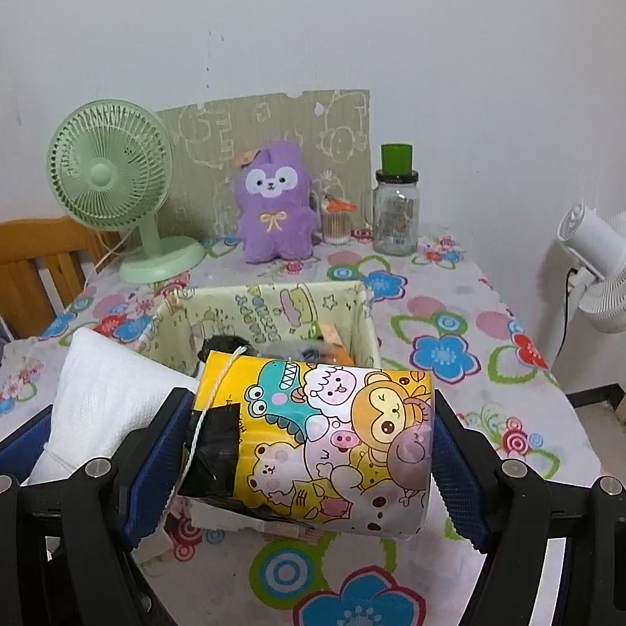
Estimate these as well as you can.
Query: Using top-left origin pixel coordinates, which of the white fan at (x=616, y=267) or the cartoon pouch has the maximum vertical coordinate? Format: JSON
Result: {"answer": "the cartoon pouch"}
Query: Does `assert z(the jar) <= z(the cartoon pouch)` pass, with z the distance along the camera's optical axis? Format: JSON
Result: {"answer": "no"}
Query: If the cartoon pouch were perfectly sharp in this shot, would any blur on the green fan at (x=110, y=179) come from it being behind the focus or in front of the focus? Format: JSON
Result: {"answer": "behind the focus"}
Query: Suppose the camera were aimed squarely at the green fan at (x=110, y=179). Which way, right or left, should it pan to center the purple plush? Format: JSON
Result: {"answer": "right"}
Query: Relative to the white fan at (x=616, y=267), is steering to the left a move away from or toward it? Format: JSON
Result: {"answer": "away from"}
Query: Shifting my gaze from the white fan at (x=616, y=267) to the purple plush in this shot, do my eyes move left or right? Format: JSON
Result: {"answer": "left"}
